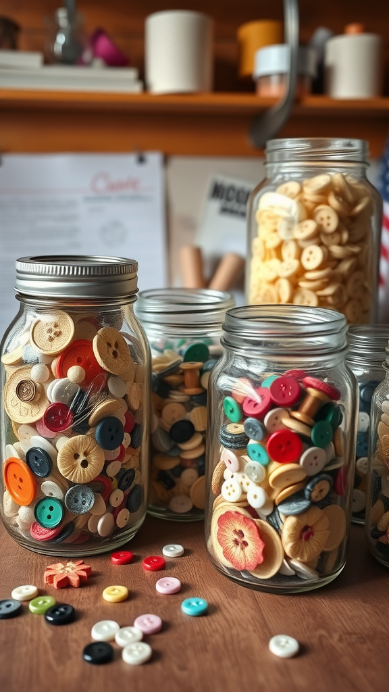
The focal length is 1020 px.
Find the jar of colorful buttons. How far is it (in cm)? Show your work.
Pixel: (280, 449)
Endpoints: (276, 592), (286, 305)
Apparent span = √((286 - 276)² + (592 - 305)²) = 287 px
Physical span ≈ 16.6 cm
Distance = focal length × physical span / apparent span = 1020 × 16.6 / 287 = 59.0 cm
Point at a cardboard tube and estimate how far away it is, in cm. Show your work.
Pixel: (192, 267)
Endpoints: (188, 245), (195, 288)
Apparent span = √((195 - 188)² + (288 - 245)²) = 44 px
Physical span ≈ 4.2 cm
Distance = focal length × physical span / apparent span = 1020 × 4.2 / 44 = 97.4 cm
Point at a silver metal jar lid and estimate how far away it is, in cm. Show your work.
Pixel: (76, 277)
Endpoints: (17, 276), (136, 277)
Apparent span = √((136 - 17)² + (277 - 276)²) = 119 px
Physical span ≈ 7.0 cm
Distance = focal length × physical span / apparent span = 1020 × 7.0 / 119 = 60.0 cm
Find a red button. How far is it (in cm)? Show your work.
Pixel: (80, 359)
Endpoints: (60, 354), (102, 369)
Apparent span = √((102 - 60)² + (369 - 354)²) = 45 px
Physical span ≈ 2.6 cm
Distance = focal length × physical span / apparent span = 1020 × 2.6 / 45 = 58.9 cm
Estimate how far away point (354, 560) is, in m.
0.634
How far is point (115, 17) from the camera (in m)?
0.961
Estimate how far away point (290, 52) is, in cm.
88.1
